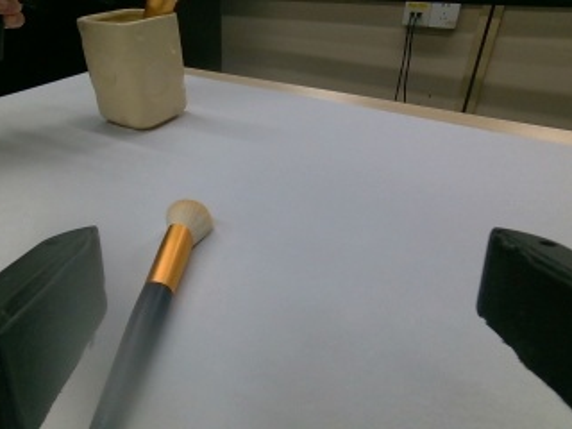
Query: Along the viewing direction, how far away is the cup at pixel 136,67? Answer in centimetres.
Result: ~36.8 centimetres
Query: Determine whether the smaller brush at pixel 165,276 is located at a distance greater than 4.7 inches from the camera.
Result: Yes
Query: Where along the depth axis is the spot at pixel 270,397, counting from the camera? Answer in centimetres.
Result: ~17.1 centimetres
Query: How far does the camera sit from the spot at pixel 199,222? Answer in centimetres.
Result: ~24.9 centimetres
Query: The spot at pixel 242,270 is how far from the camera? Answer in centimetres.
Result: ~23.7 centimetres
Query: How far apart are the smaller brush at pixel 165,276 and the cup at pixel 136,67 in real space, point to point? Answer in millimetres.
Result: ~252 millimetres
